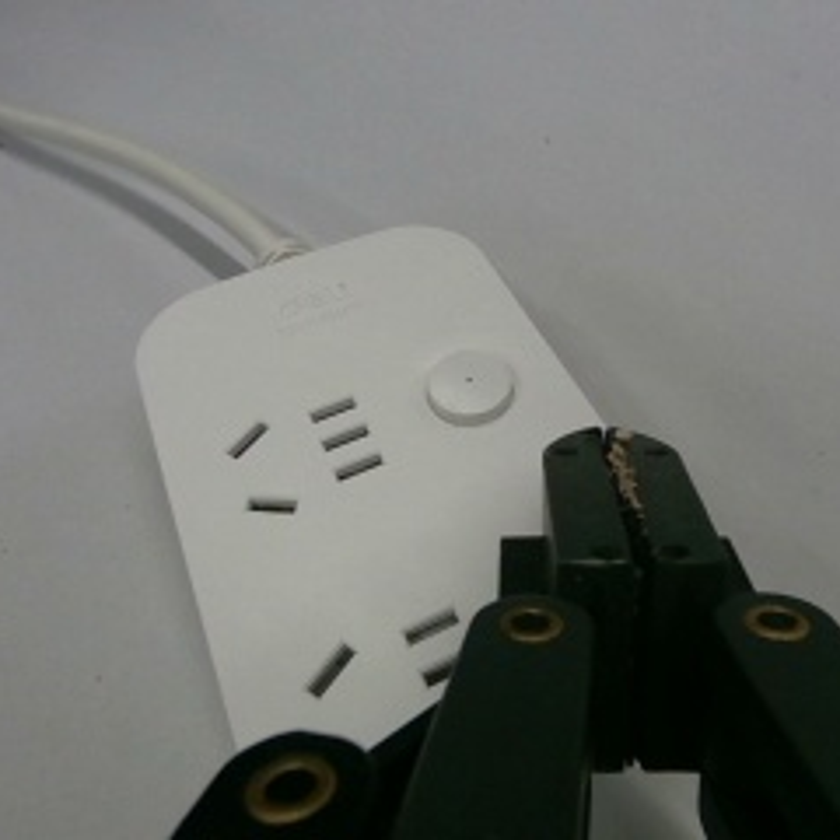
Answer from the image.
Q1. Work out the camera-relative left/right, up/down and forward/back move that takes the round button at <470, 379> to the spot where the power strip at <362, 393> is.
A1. left: 0.7 in; down: 0.1 in; forward: 0.0 in

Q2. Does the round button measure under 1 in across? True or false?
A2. true

